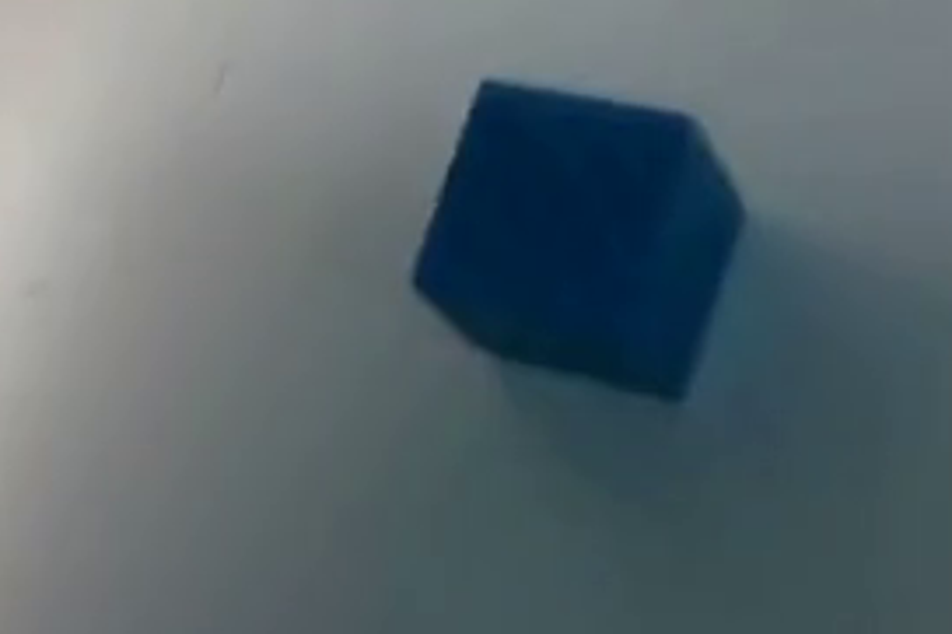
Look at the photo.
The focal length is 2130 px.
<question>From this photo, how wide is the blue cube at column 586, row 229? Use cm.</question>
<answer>6.5 centimeters</answer>
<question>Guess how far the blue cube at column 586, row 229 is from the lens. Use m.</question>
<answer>0.439 meters</answer>
